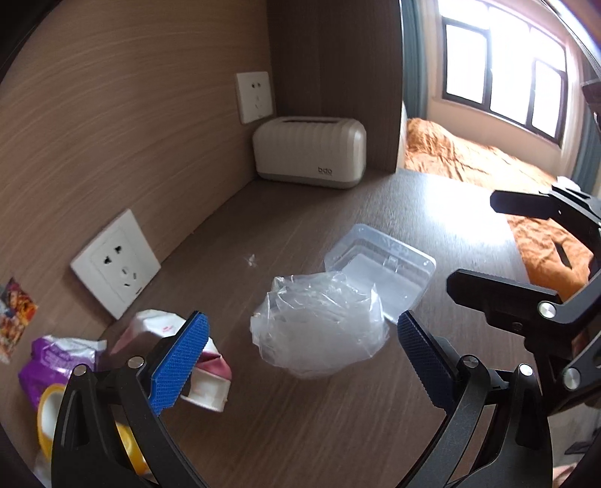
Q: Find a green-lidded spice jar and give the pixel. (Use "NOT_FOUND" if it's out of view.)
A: NOT_FOUND
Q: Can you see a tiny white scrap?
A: Yes.
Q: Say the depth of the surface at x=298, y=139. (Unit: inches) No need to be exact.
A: 12 inches.
